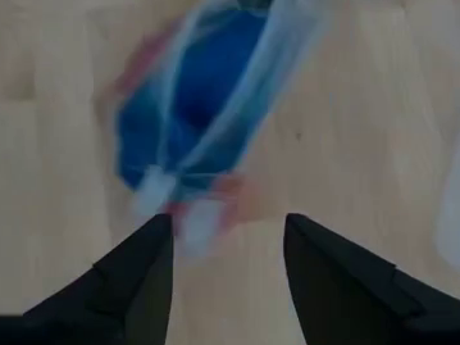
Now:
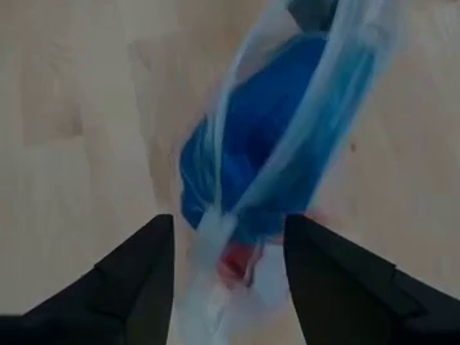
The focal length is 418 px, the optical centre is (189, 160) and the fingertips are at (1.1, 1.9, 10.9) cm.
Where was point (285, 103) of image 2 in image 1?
[225, 75]
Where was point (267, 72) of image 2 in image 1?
[208, 42]
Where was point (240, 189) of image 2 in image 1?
[182, 150]
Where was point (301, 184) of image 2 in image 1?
[233, 150]
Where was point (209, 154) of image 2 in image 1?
[154, 116]
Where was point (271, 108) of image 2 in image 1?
[211, 77]
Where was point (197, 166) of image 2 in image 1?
[140, 126]
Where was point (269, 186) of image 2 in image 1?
[208, 147]
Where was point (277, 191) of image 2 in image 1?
[213, 152]
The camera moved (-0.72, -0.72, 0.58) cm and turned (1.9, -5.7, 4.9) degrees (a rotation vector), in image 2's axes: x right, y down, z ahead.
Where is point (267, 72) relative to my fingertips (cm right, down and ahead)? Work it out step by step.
In image 1: (208, 42)
Lens distortion: small
Corrected for the turn = (208, 42) rotated by (-1.9, 5.7, -4.9) degrees = (240, 53)
Parallax in x = 240 - 267 = -27 px
Pixels from centre = 240 - 189 = 51 px
Depth = (focal length · move right - pixels from centre · move ahead) / parallax = (418 · (-0.72) - 51 · 0.58) / (-27) = (-300.96 - 29.58) / (-27) = -330.54 / (-27) = 12.2 cm
Right of the camera = (x - centre x) · depth / focal length = (267 - 189) · 12.2 / 418 = 2.3 cm
Down from the camera = (y - centre y) · depth / focal length = (72 - 160) · 12.2 / 418 = -2.6 cm
From the fingertips = (right, down, depth) - fingertips = (2.3, -2.6, 12.2) - (1.1, 1.9, 10.9) = (1.2, -4.5, 1.3) cm
If I closed now, would that point be between the fingertips? no
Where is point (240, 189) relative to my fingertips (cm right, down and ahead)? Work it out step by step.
In image 1: (182, 150)
Lens distortion: small
Corrected for the turn = (182, 150) rotated by (-1.9, 5.7, -4.9) degrees = (223, 163)
Parallax in y = 163 - 189 = -26 px
Pixels from centre = 163 - 160 = 3 px
Depth = (focal length · move down - pixels from centre · move ahead) / parallax = (418 · (-0.72) - 3 · 0.58) / (-26) = (-300.96 - 1.74) / (-26) = -302.7 / (-26) = 11.6 cm
Right of the camera = (x - centre x) · depth / focal length = (240 - 189) · 11.6 / 418 = 1.4 cm
Down from the camera = (y - centre y) · depth / focal length = (189 - 160) · 11.6 / 418 = 0.8 cm
From the fingertips = (right, down, depth) - fingertips = (1.4, 0.8, 11.6) - (1.1, 1.9, 10.9) = (0.3, -1.1, 0.7) cm
If I closed now, would that point be between the fingertips? maybe
